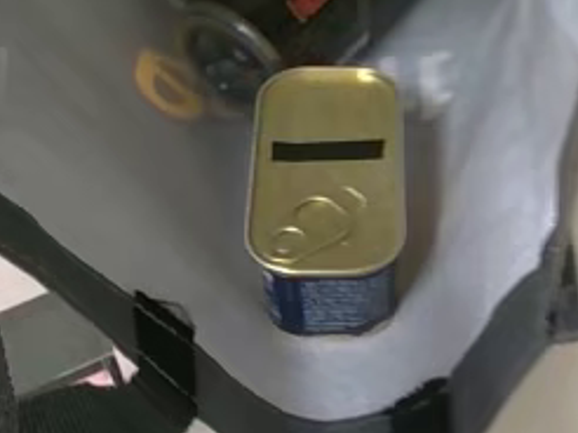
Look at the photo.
(1) What size is the can seen at (x=325, y=236) along its longest edge?
Solution: Around 10.5 cm, longest side.
(2) Give me the width of the can seen at (x=325, y=236), please.
Solution: Approximately 5.6 cm.
